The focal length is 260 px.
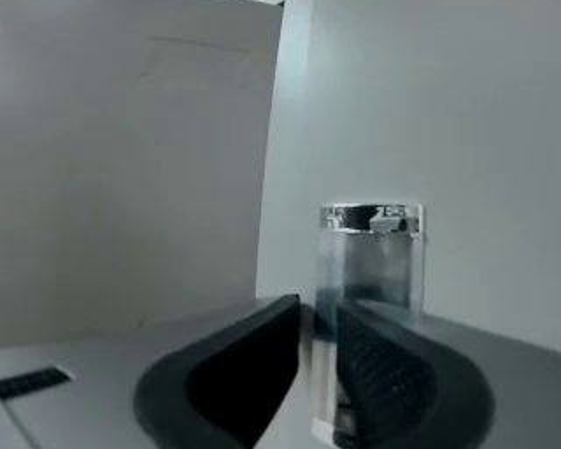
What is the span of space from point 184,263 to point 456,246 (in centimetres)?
13.2

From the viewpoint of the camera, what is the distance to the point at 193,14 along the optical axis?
144 millimetres

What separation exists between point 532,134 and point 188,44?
19.0cm

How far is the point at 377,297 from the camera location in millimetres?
109

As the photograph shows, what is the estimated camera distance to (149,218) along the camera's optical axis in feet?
0.473

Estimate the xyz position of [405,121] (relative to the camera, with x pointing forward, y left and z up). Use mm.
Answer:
(96, -51, 42)

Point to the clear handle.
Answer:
(370, 246)

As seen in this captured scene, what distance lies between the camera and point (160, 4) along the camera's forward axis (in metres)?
0.140

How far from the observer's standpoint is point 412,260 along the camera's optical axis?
10.4cm

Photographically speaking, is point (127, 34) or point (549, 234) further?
point (127, 34)

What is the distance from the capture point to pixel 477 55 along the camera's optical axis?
7.4 cm

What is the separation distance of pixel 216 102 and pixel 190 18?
0.068m

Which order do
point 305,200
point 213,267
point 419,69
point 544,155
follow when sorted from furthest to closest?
point 213,267 > point 305,200 > point 419,69 > point 544,155

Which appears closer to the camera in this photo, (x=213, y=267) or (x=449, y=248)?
(x=449, y=248)

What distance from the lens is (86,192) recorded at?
0.454 ft

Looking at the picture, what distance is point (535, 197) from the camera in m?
0.065

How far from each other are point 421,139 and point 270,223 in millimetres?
87

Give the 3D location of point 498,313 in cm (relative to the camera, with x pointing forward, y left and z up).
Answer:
(7.3, -7.3, -3.4)
